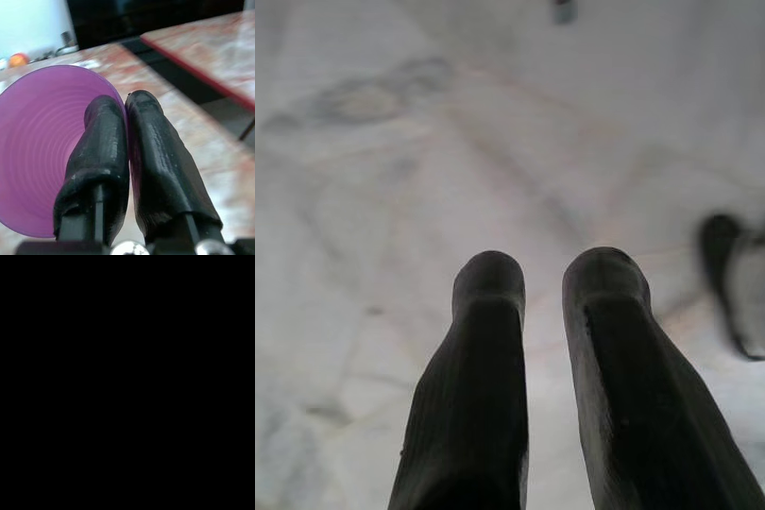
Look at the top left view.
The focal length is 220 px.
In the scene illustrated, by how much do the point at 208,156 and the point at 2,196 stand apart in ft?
0.768

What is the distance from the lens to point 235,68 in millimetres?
440

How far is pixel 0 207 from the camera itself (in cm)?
8.9

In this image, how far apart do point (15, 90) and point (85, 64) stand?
1.881ft

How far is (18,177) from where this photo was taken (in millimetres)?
111

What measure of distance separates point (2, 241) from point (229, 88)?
40.2 centimetres

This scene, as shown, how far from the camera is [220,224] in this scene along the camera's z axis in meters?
0.066

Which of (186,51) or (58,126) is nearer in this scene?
(58,126)

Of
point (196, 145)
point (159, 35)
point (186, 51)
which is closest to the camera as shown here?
point (196, 145)

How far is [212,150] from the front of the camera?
10.94 inches

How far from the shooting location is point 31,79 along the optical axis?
0.108 m

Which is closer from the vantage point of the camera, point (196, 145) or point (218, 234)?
point (218, 234)

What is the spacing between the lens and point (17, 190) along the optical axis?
105 millimetres

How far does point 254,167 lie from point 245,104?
0.149m

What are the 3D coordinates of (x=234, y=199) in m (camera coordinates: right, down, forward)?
(0.105, 0.071, 0.219)

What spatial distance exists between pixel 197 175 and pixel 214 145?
231 mm

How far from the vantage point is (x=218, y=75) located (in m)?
0.422

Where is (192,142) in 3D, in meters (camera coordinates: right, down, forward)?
(0.086, 0.020, 0.294)

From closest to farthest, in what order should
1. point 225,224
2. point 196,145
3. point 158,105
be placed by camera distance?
point 158,105
point 225,224
point 196,145

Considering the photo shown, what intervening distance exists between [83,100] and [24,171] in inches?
2.03

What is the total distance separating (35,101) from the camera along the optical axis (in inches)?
4.69

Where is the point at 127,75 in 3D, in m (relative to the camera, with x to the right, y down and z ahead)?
(-0.002, -0.125, 0.522)
